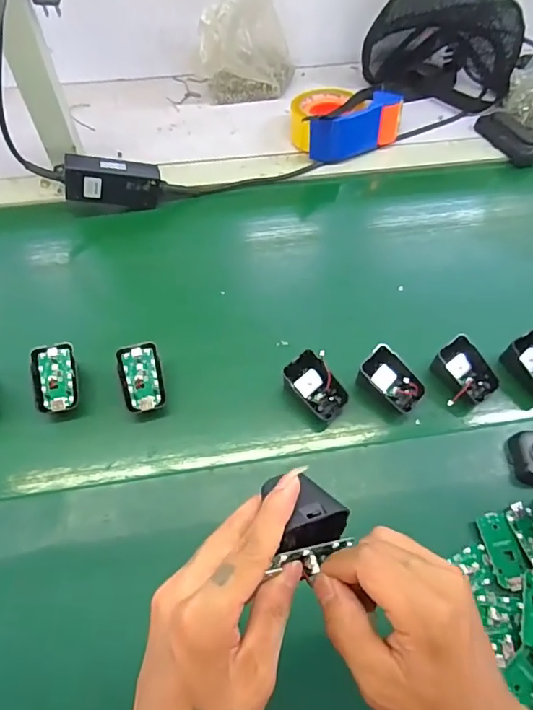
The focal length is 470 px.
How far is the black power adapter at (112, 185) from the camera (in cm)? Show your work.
Edges: (63, 176), (160, 190)
Real size ≈ 12.6 cm
Size in the image = √((160 - 63)² + (190 - 176)²) = 98 px
Distance = focal length × real size / size in the image = 470 × 12.6 / 98 = 60.4 cm
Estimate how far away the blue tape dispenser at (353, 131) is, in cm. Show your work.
Edges: (308, 143), (402, 108)
Real size ≈ 14.8 cm
Size in the image = √((402 - 308)² + (143 - 108)²) = 100 px
Distance = focal length × real size / size in the image = 470 × 14.8 / 100 = 69.6 cm
